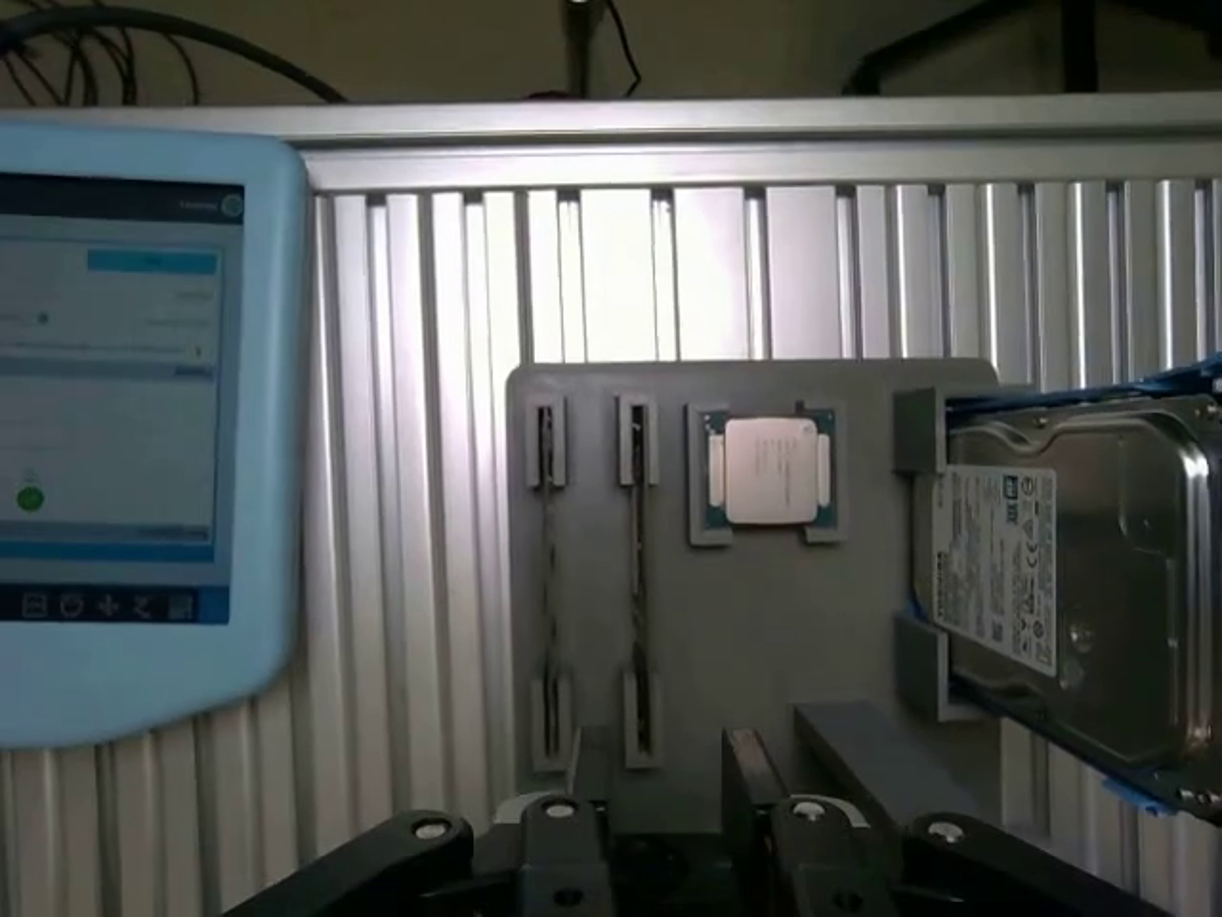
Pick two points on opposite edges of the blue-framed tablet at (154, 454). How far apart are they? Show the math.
Physical size ~ 22.0 cm
Edges: (154, 130), (154, 725)
Size in pixels = 725 - 130 = 595 px
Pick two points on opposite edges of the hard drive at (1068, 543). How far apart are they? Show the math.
Physical size ~ 10.2 cm
Edges: (1068, 400), (1068, 749)
Size in pixels = 749 - 400 = 349 px
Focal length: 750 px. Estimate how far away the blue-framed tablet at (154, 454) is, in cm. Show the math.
Distance from the camera = focal length * physical size / size in pixels = 750 * 22.0 / 595 = 27.7 cm
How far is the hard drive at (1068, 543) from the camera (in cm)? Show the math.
Distance from the camera = focal length * physical size / size in pixels = 750 * 10.2 / 349 = 21.9 cm
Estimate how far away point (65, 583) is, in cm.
27.4
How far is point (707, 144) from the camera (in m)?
0.321
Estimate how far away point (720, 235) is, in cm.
31.9
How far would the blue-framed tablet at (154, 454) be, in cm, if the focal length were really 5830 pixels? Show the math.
Distance from the camera = focal length * physical size / size in pixels = 5830 * 22.0 / 595 = 215.6 cm
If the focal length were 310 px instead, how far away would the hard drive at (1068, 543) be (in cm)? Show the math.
Distance from the camera = focal length * physical size / size in pixels = 310 * 10.2 / 349 = 9.1 cm
